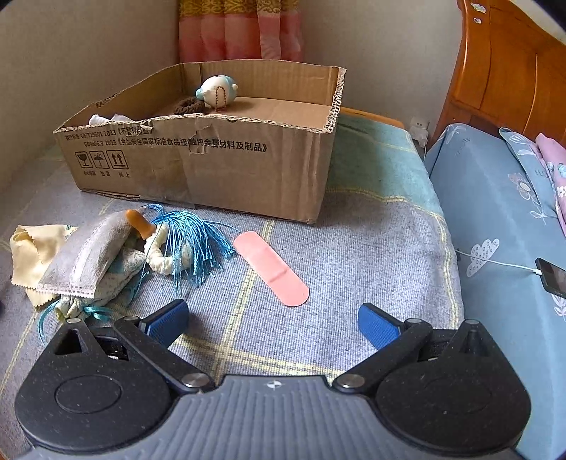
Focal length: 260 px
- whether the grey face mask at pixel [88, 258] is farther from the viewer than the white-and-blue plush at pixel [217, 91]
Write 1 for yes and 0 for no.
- 0
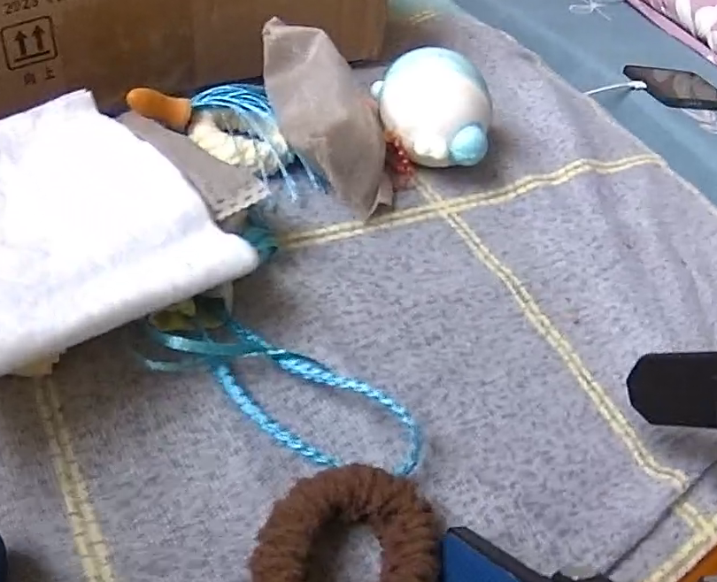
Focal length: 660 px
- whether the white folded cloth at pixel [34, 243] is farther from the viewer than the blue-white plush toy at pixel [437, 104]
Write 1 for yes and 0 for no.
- 0
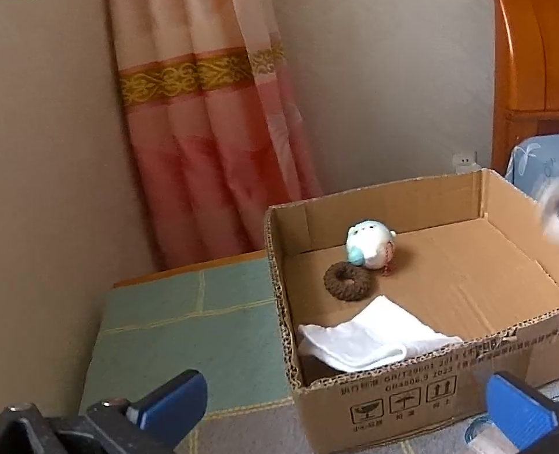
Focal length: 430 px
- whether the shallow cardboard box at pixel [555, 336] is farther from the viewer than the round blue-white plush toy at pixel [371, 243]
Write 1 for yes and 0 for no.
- 0
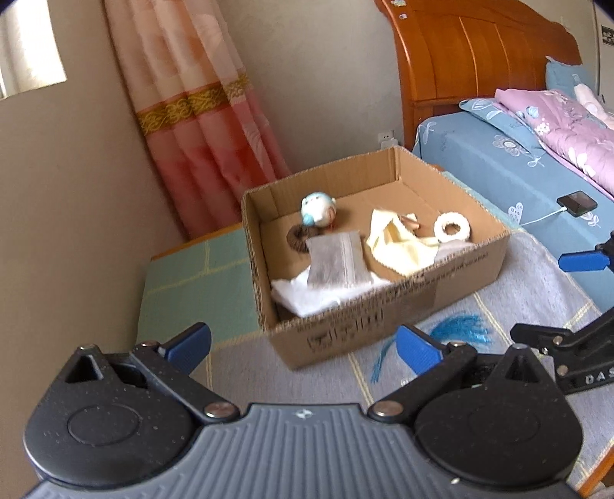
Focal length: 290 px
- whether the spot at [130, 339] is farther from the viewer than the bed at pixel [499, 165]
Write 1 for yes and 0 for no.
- 0
